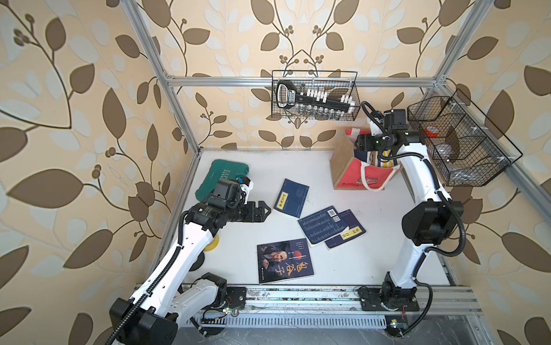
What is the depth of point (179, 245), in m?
0.461
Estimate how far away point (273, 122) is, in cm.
111.7
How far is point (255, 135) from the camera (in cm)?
118.3
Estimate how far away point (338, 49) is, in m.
0.840
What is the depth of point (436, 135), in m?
0.833
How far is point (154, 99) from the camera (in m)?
0.892
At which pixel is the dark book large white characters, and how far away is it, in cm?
(277, 261), 82.2 cm
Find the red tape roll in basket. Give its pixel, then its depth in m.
(432, 131), 0.816 m
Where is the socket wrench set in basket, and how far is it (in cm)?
(289, 95), 86.2 cm
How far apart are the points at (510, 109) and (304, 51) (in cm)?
70.1
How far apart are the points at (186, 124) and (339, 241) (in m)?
0.940
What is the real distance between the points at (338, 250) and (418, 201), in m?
0.433
